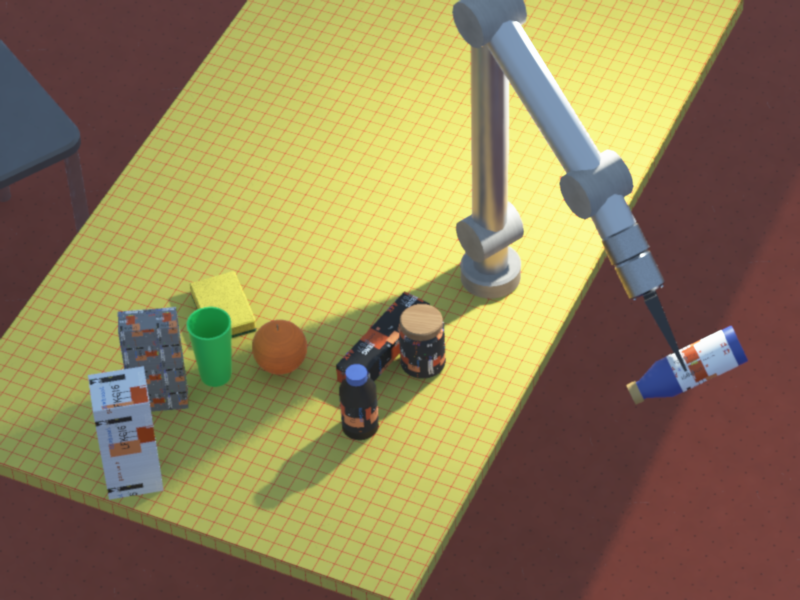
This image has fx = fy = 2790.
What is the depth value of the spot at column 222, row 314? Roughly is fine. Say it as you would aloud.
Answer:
four hundred five centimetres
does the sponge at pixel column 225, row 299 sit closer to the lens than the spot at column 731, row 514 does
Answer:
yes
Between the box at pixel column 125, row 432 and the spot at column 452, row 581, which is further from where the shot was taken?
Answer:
the spot at column 452, row 581
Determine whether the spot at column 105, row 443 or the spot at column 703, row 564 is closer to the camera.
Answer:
the spot at column 105, row 443
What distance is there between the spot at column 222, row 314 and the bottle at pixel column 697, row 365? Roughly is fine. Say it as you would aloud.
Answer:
seventy-one centimetres
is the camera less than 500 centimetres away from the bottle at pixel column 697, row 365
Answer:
yes
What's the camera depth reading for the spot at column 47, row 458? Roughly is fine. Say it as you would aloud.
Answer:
four hundred two centimetres
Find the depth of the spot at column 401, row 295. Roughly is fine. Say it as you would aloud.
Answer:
four hundred sixteen centimetres
